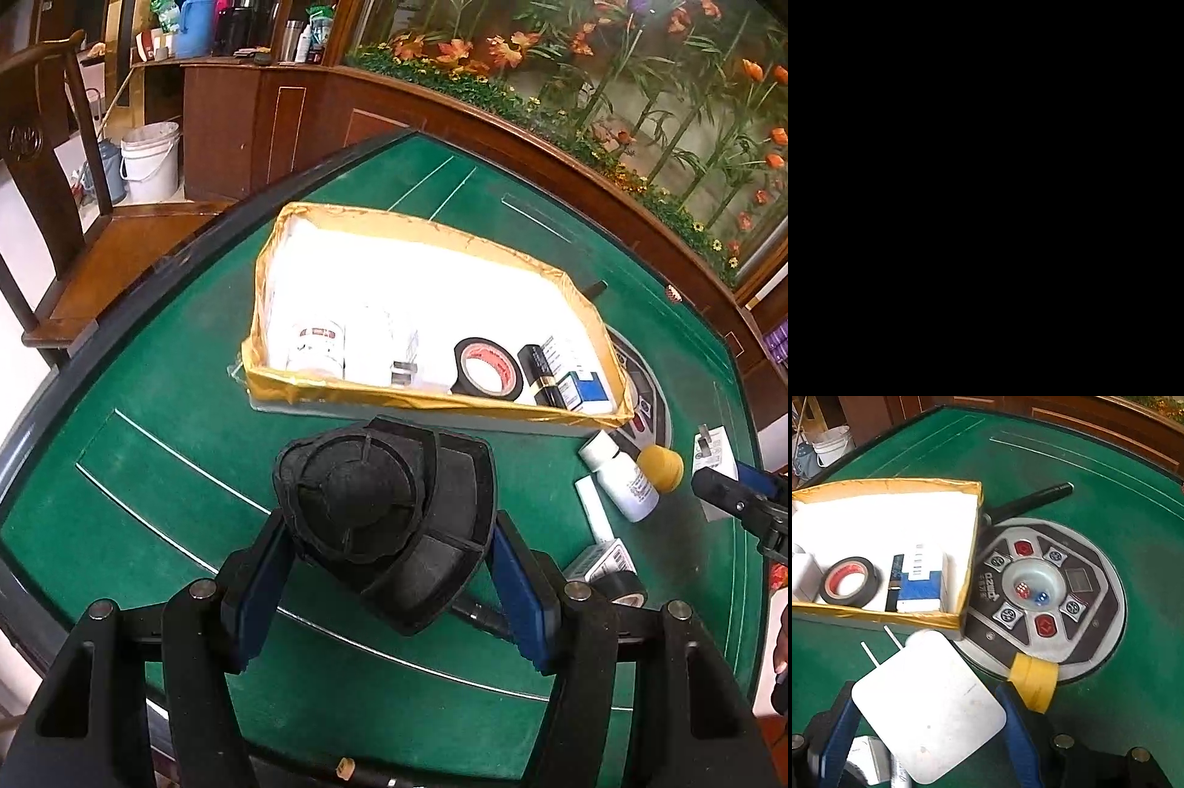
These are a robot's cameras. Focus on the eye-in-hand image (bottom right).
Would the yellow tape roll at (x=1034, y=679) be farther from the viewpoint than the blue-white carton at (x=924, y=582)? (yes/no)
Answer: no
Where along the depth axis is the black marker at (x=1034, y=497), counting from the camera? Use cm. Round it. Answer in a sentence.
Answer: It's 33 centimetres away.
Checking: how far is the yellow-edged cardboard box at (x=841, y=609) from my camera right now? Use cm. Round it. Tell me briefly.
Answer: 19 centimetres from the camera.
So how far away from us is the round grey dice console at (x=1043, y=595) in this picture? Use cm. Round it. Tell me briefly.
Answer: 26 centimetres.
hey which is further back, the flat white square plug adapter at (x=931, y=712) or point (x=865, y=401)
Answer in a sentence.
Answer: That would be point (x=865, y=401).
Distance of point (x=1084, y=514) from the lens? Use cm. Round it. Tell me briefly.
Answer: Roughly 33 centimetres.
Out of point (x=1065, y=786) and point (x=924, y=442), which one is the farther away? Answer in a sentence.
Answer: Point (x=924, y=442) is more distant.
